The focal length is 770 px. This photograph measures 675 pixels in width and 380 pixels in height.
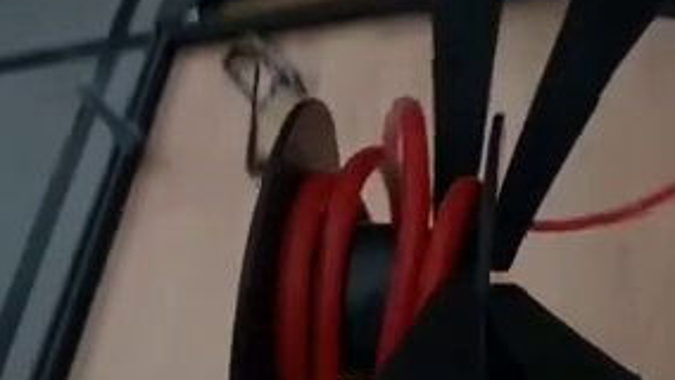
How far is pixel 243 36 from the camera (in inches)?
28.74

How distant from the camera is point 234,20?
72.6cm

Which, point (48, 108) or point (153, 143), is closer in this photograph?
point (153, 143)

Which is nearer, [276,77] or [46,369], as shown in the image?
[46,369]

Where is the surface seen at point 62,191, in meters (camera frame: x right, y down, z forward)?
(-0.669, 0.003, 1.970)

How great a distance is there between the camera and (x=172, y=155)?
0.699m

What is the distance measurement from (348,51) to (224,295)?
0.233 metres

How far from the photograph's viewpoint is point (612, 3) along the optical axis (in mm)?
119

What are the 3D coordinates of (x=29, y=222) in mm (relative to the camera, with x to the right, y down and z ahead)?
(-748, 79, 1969)

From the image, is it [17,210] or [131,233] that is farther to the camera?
[17,210]

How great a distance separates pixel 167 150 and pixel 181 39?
120 millimetres

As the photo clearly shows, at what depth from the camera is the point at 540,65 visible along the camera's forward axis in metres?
0.571

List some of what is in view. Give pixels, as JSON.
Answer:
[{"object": "thin red wire", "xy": [331, 279]}]

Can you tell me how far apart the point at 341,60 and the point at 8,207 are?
5.268 feet

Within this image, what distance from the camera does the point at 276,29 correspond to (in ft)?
2.318

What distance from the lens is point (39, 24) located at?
2407 mm

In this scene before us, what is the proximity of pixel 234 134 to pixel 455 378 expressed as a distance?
0.616 m

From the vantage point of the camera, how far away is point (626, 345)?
44.4 cm
